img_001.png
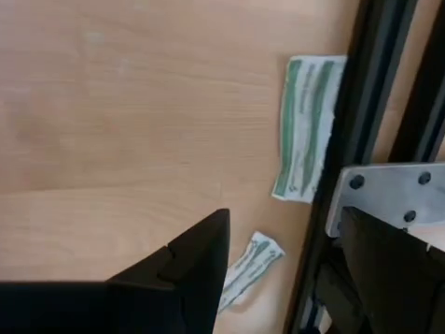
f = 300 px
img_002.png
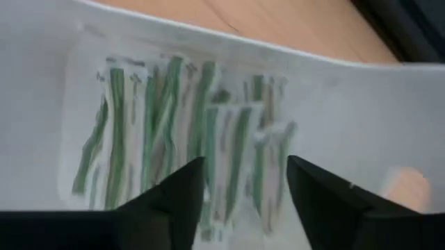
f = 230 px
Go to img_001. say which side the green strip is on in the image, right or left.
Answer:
right
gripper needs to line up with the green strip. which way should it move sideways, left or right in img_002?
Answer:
left
